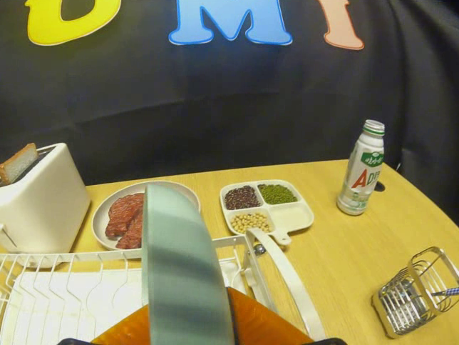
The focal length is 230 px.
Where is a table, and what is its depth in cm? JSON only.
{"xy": [356, 262], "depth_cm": 29.5}
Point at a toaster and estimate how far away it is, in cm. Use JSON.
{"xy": [35, 208], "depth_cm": 26.7}
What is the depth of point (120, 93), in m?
0.50
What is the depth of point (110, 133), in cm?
55.6
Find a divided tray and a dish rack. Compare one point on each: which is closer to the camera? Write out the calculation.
Divided tray: at (264, 208), depth ≈ 39.7 cm
Dish rack: at (28, 291), depth ≈ 25.8 cm
Depths: 25.8 < 39.7
Closer: dish rack
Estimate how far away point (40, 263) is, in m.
0.27
